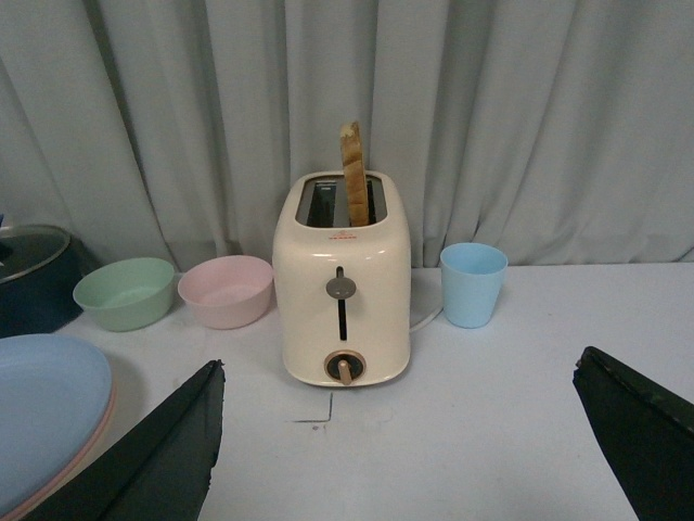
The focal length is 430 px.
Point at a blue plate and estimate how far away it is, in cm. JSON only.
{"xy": [56, 382], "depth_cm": 44.1}
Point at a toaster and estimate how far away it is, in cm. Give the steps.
Location: (341, 274)
Edges: (275, 278), (410, 278)
Size in pixels = 410 − 275 = 135 px
Actual size ≈ 12.0 cm
Depth = focal length × actual size / size in pixels = 430 × 12.0 / 135 = 38.2 cm
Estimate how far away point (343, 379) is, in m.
0.400
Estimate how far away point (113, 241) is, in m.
0.589
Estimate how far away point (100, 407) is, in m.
0.392
